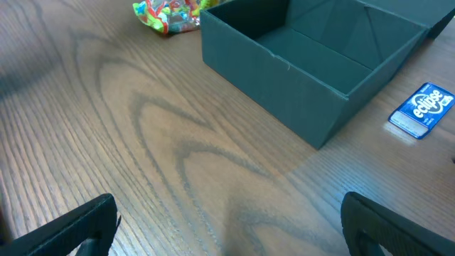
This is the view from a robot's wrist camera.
Determine the left-right offset of the blue packet at (424, 109) from the fingertips.
a: right by 22.6 centimetres
b: left by 22.6 centimetres

a

How far away along the pointing direction is the blue packet at (424, 109) from the gripper fingertips?
a: 9.8 centimetres
b: 17.6 centimetres

b

